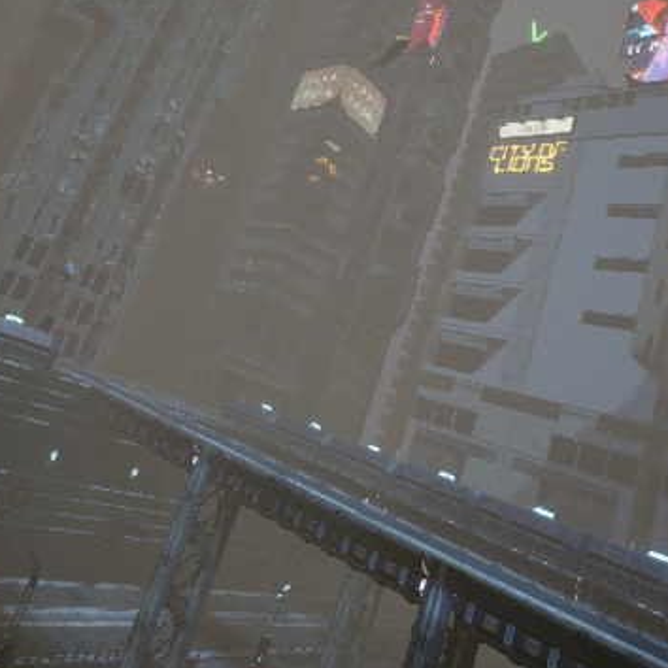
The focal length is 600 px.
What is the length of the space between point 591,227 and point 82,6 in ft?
183

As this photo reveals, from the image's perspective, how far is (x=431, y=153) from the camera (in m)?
77.1

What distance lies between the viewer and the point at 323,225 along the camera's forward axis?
73497 mm

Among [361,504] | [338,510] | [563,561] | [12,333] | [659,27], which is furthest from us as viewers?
[659,27]

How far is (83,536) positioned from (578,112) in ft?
219

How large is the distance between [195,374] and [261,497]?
45.5 meters

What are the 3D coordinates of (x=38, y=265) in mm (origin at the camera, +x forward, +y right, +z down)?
(48880, -24655, -5890)

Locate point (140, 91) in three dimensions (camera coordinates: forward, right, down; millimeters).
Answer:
(53724, -18350, -23043)

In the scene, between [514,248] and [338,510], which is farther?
[514,248]

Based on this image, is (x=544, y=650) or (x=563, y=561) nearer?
(x=544, y=650)

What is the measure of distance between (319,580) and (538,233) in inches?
1691

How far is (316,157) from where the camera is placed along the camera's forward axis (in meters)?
71.7

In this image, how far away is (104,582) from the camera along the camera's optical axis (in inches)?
1697

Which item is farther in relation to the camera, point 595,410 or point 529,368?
point 529,368

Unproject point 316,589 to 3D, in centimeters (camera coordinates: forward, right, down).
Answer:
(5953, -182, 2297)

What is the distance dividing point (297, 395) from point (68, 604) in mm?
38082

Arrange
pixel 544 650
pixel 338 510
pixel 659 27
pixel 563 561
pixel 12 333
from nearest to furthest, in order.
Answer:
pixel 544 650 < pixel 338 510 < pixel 563 561 < pixel 12 333 < pixel 659 27

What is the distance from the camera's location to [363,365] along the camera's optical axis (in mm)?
77956

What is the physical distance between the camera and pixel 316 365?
7271 centimetres

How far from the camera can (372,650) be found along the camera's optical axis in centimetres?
4826

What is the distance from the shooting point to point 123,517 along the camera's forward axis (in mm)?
41436

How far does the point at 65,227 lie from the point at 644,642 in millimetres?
49084

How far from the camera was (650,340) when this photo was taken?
213 ft
